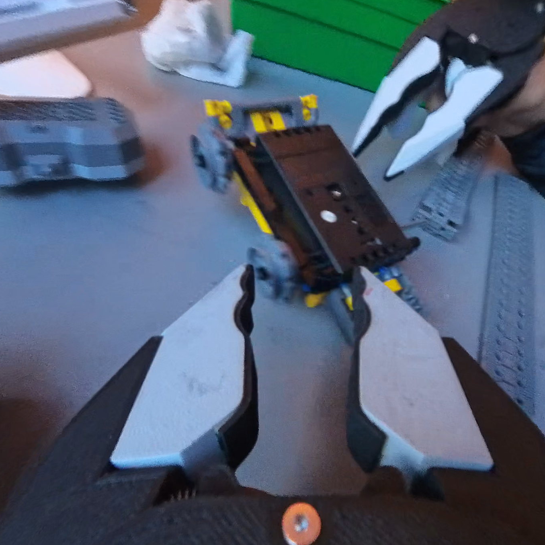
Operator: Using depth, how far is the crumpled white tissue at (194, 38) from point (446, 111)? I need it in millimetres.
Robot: 239 mm
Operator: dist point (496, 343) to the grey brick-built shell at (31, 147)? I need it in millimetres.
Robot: 313 mm
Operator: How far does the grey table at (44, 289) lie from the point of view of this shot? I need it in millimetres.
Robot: 191 mm
